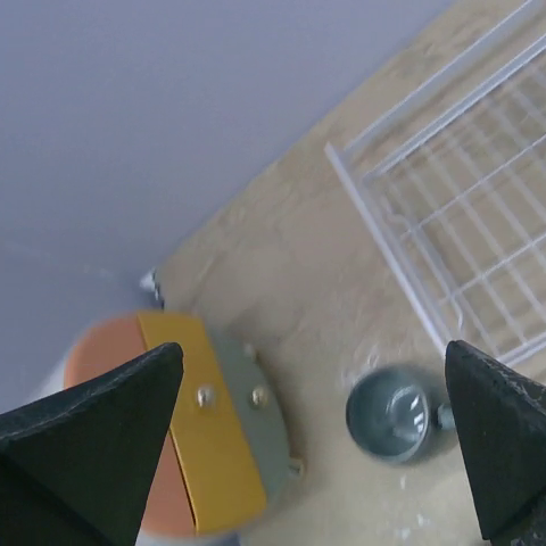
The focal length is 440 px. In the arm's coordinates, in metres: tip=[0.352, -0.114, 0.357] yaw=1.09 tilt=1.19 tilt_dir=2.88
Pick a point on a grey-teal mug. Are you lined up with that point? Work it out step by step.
Grey-teal mug: at (396, 410)
Going straight down, the gripper lands at: (494, 391)
Offset right in the image ~ -0.082 m
Offset up in the image ~ -0.017 m
Image right, in the arm's axes = (cos(yaw), sin(yaw)) = (cos(1.09), sin(1.09)) = (0.462, 0.887)
Image up, in the arm's axes = (-sin(yaw), cos(yaw)) = (-0.887, 0.462)
Move = offset right * image right + offset up * image up = -0.082 * (0.462, 0.887) + (-0.017) * (-0.887, 0.462) = (-0.023, -0.081) m
New position = tip + move = (0.352, -0.114) + (-0.023, -0.081) = (0.329, -0.195) m
Length of the move = sqrt((-0.023)**2 + (-0.081)**2) = 0.084 m
Lined up (within 0.02 m)? 0.084 >= 0.02, so no
